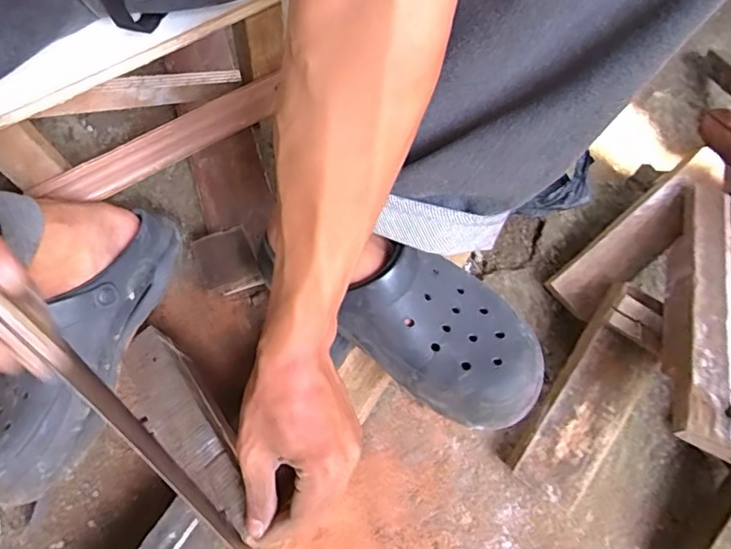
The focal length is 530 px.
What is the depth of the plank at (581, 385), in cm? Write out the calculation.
Opposite edges: (652, 297), (536, 489)
Real size ≈ 21.7 cm
Apparent size = √((652 - 536)² + (489 - 297)²) = 224 px
Distance from the camera = focal length · real size / apparent size = 530 · 21.7 / 224 = 51.3 cm
